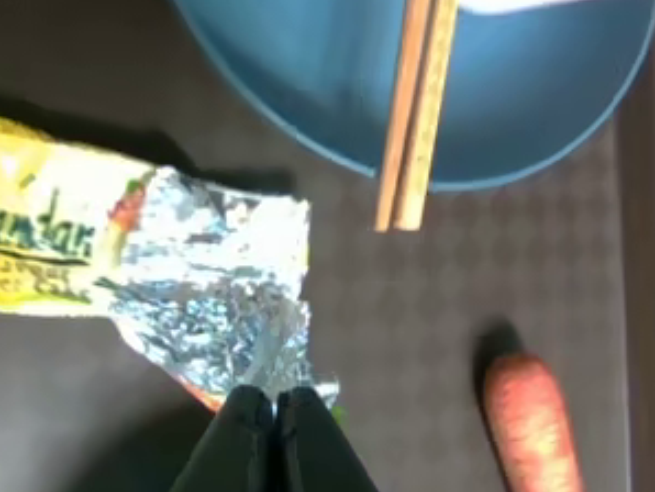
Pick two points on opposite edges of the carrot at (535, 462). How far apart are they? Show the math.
Actual size: about 2.6 cm
Opposite edges: (507, 471), (574, 452)
Size in the image = sqrt((574 - 507)^2 + (471 - 452)^2) = 70 px
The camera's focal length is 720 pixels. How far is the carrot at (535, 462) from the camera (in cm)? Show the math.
Distance from the camera = focal length * actual size / size in the image = 720 * 2.6 / 70 = 26.7 cm
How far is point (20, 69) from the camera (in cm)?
22.2
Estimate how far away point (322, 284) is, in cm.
25.7
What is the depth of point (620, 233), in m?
0.313
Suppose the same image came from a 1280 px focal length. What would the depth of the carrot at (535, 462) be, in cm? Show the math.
Distance from the camera = focal length * actual size / size in the image = 1280 * 2.6 / 70 = 47.5 cm
